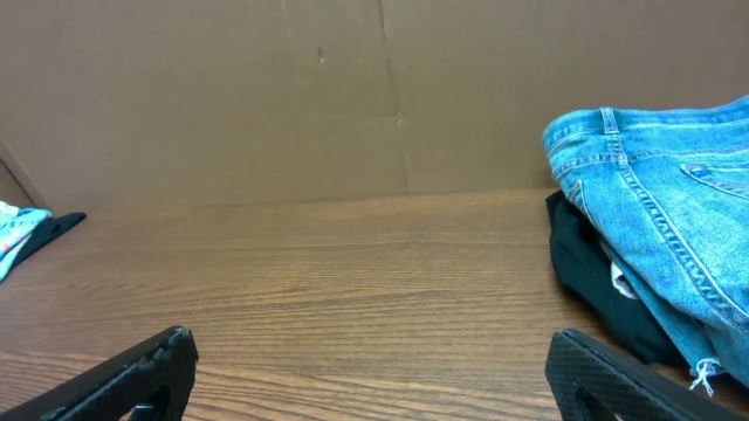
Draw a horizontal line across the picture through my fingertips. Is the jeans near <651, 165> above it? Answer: Yes.
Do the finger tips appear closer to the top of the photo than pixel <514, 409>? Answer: Yes.
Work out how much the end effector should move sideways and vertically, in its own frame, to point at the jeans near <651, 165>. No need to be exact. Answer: Right by 26 centimeters, down by 4 centimeters.
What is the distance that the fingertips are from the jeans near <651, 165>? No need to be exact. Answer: Approximately 38 centimeters.
